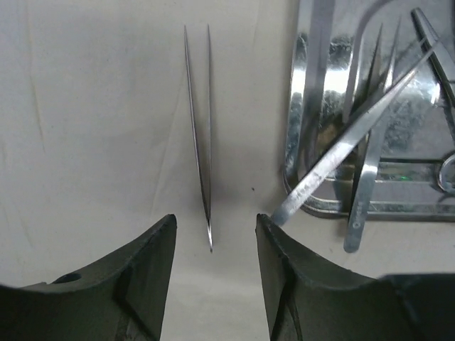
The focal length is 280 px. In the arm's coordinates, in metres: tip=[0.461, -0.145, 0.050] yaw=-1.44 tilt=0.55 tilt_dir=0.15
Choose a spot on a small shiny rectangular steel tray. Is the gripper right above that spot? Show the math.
Small shiny rectangular steel tray: pixel (337, 32)
Spot straight below the gripper: (219, 197)
Error right in the image ≈ 0.063 m
Error up in the image ≈ 0.097 m
Image right, in the arm's axes = (cos(yaw), sin(yaw)) = (cos(-1.44), sin(-1.44)) = (0.130, -0.991)
Image up, in the arm's axes = (-sin(yaw), cos(yaw)) = (0.991, 0.130)
Move = error right × image right + error up × image up = 0.063 × (0.130, -0.991) + 0.097 × (0.991, 0.130) = (0.104, -0.050) m
Goal = tip + move = (0.461, -0.145) + (0.104, -0.050) = (0.565, -0.195) m
Distance to move = √(0.104² + (-0.050)²) = 0.115 m
Lined up (within 0.02 m)? 0.115 ≥ 0.02, so no
